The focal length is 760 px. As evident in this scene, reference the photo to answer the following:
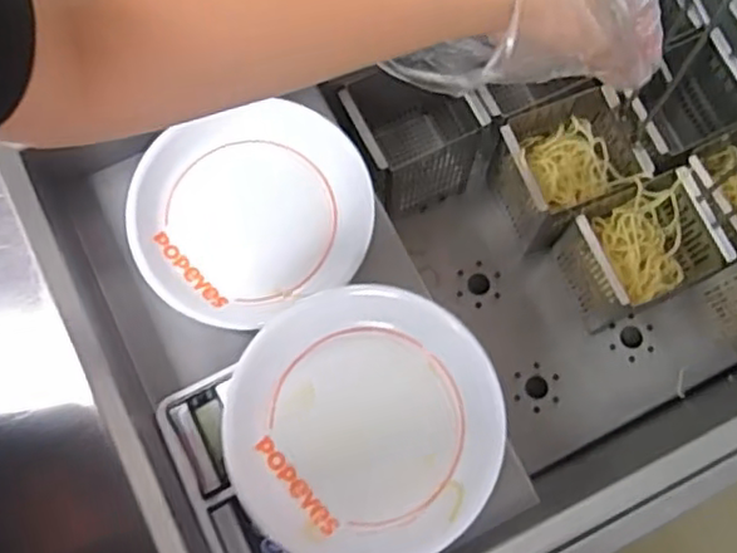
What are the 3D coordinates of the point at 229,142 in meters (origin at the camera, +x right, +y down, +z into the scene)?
(-0.105, -0.101, 0.579)

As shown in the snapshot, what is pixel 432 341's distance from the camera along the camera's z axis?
0.50 m

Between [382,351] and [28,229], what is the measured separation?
24.6 centimetres

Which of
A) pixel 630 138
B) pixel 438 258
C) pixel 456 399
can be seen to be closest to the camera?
pixel 456 399

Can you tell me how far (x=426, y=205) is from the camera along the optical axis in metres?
0.74

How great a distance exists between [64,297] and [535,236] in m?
0.42

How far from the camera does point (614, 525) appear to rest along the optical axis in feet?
1.46

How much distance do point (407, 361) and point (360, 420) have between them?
0.05m

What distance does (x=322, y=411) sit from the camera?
0.51 metres

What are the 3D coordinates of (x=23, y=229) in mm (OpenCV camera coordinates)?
(-225, -31, 500)

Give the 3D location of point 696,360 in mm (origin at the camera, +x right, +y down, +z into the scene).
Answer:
(304, 77, 706)

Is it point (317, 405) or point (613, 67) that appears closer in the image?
point (613, 67)

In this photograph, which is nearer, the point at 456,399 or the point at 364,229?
the point at 456,399

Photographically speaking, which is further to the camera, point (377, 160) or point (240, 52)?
point (377, 160)

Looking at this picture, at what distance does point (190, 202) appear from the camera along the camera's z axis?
0.57m

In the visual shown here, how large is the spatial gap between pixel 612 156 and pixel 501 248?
0.441 feet

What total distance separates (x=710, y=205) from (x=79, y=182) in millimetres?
498

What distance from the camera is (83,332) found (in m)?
0.51

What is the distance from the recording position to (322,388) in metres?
0.51

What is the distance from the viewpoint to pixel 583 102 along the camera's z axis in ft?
2.26

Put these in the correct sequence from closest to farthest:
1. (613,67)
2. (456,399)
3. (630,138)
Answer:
(613,67) → (456,399) → (630,138)

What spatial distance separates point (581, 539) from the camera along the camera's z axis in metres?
0.44

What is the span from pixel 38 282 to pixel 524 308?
0.42 m
